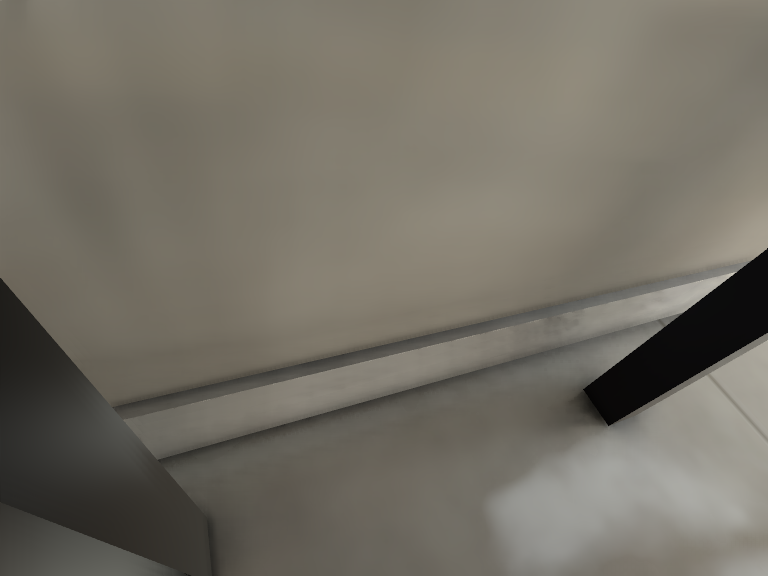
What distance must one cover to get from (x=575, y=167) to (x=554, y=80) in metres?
0.064

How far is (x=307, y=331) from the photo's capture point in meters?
0.248

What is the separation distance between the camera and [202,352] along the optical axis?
0.226 meters

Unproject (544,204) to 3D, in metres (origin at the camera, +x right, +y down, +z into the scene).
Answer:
(0.095, -0.049, 0.231)

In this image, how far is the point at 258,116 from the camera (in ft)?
0.435

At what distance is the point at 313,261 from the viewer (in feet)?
0.652

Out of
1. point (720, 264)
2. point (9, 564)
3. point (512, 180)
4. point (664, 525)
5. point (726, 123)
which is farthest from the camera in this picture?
point (720, 264)

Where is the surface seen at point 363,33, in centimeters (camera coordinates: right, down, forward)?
(-0.7, -8.1, 12.4)

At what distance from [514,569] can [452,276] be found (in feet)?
0.741

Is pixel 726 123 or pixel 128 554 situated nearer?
pixel 128 554

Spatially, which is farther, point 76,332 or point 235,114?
point 76,332

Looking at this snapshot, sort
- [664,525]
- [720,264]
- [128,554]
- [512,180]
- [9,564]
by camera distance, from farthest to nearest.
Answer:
1. [720,264]
2. [664,525]
3. [512,180]
4. [128,554]
5. [9,564]

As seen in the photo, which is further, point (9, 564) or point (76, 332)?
point (76, 332)

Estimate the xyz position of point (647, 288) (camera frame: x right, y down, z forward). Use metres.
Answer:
(0.270, 0.001, 0.401)

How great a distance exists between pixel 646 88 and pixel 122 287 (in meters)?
0.257

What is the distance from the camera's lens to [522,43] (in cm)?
14.6

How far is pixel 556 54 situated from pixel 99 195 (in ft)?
0.584

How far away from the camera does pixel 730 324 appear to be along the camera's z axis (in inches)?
10.79

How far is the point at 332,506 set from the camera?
0.970 feet

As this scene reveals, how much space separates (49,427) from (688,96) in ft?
0.949

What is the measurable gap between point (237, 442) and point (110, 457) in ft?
0.678

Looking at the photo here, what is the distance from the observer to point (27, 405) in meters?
0.081

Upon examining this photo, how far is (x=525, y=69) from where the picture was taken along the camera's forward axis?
0.155 metres
